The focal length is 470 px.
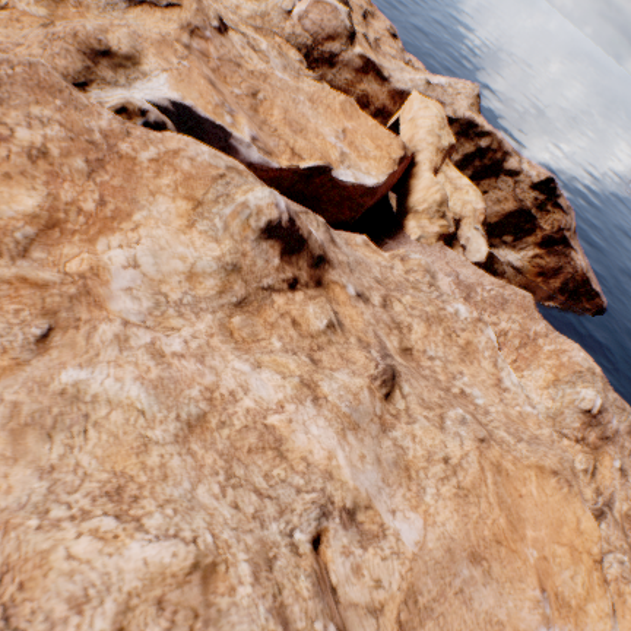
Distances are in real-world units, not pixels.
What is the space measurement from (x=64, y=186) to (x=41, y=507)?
12.5 metres

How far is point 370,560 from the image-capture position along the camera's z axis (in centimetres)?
1396

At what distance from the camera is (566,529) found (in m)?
18.5

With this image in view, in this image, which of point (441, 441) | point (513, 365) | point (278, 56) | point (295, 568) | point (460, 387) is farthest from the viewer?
point (278, 56)

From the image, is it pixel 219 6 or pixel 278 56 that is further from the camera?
pixel 219 6

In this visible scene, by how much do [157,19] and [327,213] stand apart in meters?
16.5

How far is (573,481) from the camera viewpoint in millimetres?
19776

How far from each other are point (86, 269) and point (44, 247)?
5.17ft

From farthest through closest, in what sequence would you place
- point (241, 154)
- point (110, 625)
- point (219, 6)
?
point (219, 6) → point (241, 154) → point (110, 625)

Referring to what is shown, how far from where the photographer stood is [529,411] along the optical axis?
24.0 metres

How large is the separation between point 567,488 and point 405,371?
28.2 ft

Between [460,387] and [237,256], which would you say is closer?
[237,256]

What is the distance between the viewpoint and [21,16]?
89.3 ft

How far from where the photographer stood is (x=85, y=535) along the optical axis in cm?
1033

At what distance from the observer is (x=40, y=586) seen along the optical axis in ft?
30.0

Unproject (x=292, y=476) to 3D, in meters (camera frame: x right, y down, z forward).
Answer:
(-0.72, 5.31, 14.77)

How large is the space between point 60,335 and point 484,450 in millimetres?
16521

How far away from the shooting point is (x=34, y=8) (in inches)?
1109

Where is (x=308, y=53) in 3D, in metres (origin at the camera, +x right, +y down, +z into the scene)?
(-0.61, -26.88, 52.01)

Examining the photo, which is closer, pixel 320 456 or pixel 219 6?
pixel 320 456

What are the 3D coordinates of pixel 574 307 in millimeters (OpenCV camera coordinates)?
(34744, -800, 62738)

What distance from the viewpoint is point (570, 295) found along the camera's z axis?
62069 mm

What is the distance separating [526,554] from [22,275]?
2063 cm
